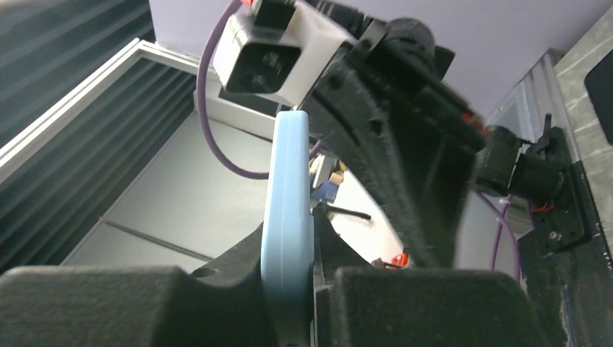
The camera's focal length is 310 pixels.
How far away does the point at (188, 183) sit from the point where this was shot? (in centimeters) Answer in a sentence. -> The distance from the camera to the point at (188, 183) is 315.8 cm.
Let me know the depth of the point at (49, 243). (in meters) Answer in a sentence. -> The estimated depth of the point at (49, 243) from the camera is 2.312 m.
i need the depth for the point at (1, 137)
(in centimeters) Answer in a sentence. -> From the viewpoint of this photo, the point at (1, 137) is 175.3 cm away.
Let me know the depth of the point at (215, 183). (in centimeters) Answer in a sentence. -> Looking through the camera, the point at (215, 183) is about 323.2 cm away.
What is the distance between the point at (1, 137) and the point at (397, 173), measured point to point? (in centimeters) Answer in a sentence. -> Measured point to point, the point at (1, 137) and the point at (397, 173) are 241.2 cm apart.
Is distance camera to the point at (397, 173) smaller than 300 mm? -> yep
